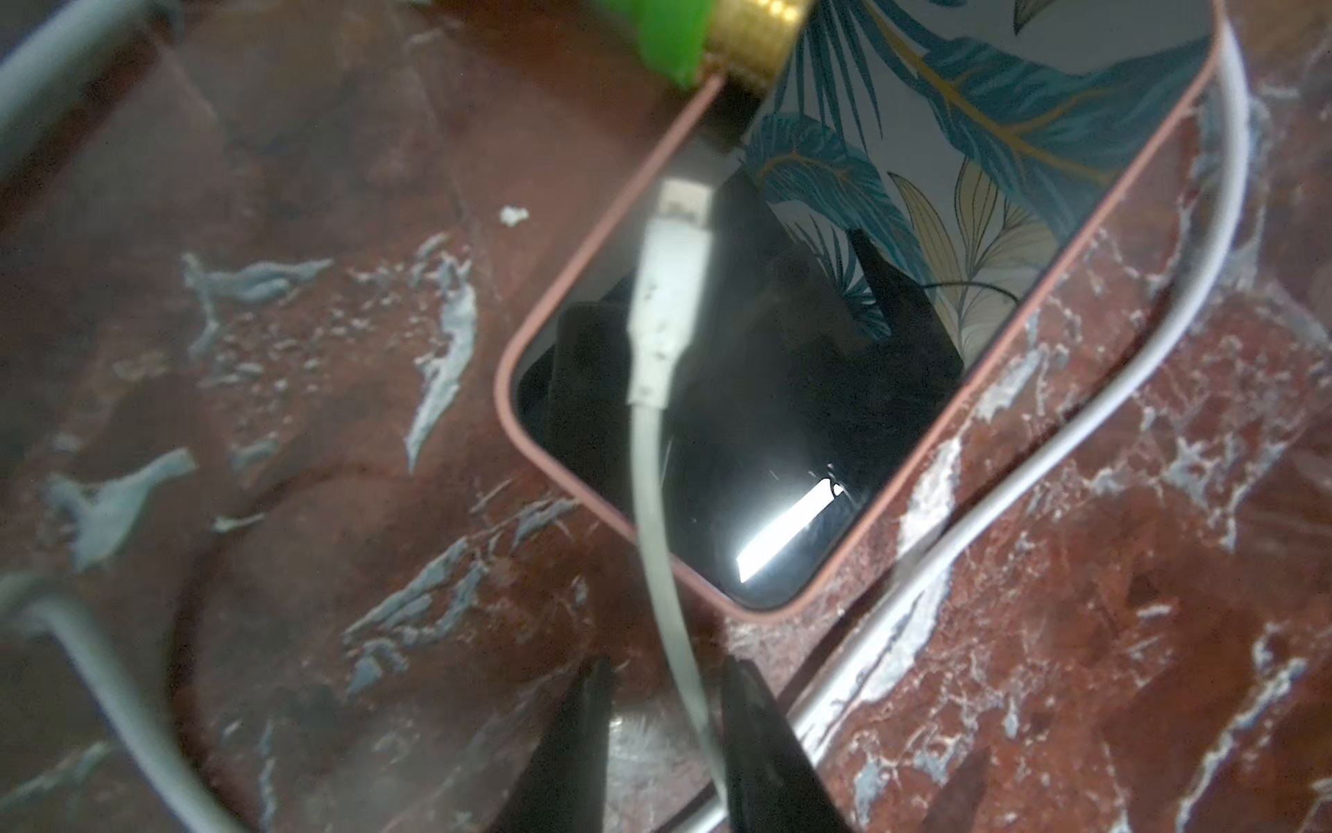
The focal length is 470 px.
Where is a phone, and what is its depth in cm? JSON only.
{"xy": [950, 137], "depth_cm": 9.0}
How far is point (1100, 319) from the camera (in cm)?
10.9
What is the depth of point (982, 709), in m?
0.114
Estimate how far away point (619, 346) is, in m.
0.085
